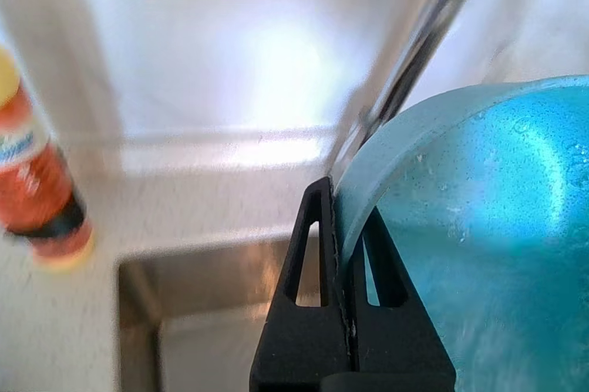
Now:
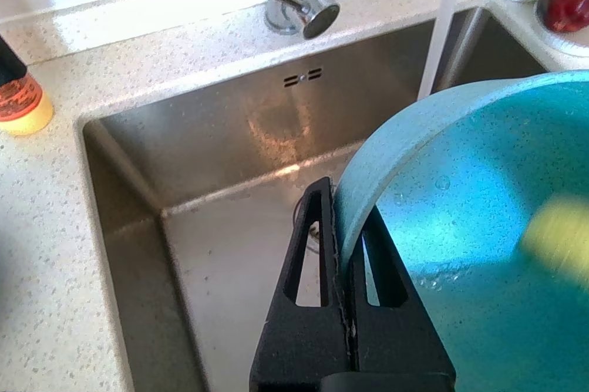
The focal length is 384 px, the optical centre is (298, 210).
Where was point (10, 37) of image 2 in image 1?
[68, 155]
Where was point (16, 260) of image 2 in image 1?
out of view
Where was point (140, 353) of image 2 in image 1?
out of view
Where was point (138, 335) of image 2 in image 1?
out of view
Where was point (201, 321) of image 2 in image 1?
out of view
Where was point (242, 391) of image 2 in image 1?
out of view
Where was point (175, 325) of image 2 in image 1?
out of view
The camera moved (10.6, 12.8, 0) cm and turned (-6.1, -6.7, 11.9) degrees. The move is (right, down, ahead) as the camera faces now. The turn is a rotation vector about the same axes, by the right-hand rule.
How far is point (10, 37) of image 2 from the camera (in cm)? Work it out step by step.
In image 1: (68, 155)
Lens distortion: small
Without the rotation = (68, 155) rotated by (6.1, 6.7, -11.9) degrees = (112, 160)
Disparity in y = 160 - 37 = 123 px
Pixels from centre = 160 - 210 = -50 px
Depth = (focal length * move down - pixels from centre * move ahead) / disparity = (384 * 12.8 - (-50) * 0) / 123 = (4915.2 - 0) / 123 = 4915.2 / 123 = 40.0 cm
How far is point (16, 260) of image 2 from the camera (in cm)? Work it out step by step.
In image 1: out of view, so can't triangulate
Depth ~ 30.7 cm
